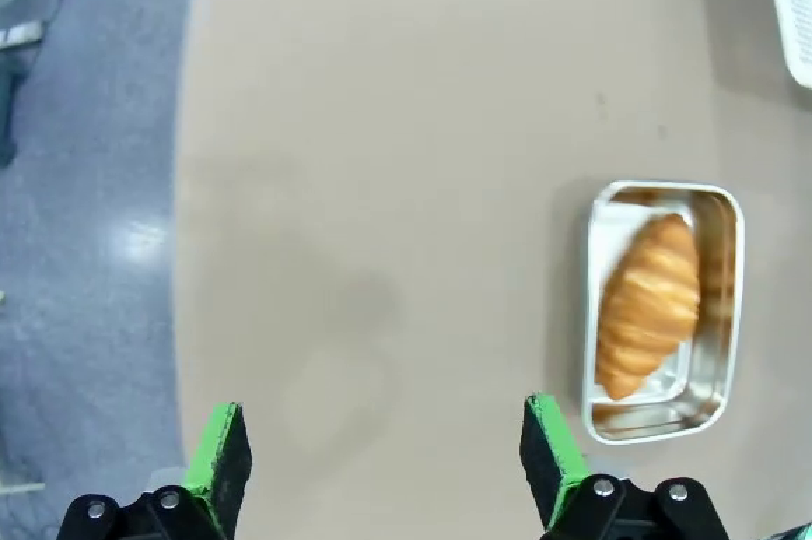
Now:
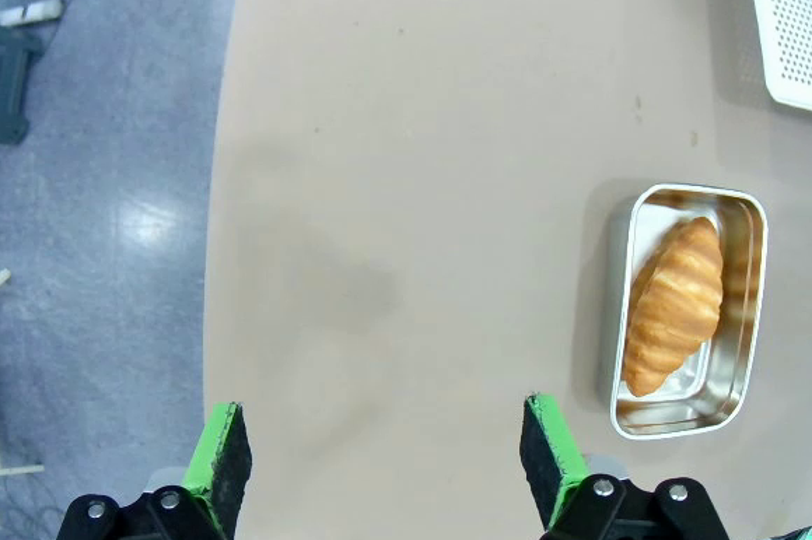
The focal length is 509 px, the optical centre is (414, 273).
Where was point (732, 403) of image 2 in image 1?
[714, 404]
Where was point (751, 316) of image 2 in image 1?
[729, 314]
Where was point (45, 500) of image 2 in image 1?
[47, 517]
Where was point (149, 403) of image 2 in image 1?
[145, 419]
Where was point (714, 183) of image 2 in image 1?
[685, 179]
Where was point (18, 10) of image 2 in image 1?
[0, 34]
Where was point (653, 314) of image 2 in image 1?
[625, 315]
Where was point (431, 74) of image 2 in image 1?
[386, 83]
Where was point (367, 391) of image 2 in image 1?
[336, 404]
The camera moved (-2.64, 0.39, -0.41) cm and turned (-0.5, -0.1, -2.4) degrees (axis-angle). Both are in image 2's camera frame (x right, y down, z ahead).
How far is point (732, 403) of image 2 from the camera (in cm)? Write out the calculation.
Same point in image 1: (714, 404)
Lens distortion: too large to triangulate
Depth ≈ 36.5 cm
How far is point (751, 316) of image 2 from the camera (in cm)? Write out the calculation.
Same point in image 1: (729, 314)
Lens distortion: too large to triangulate
Depth ≈ 34.7 cm
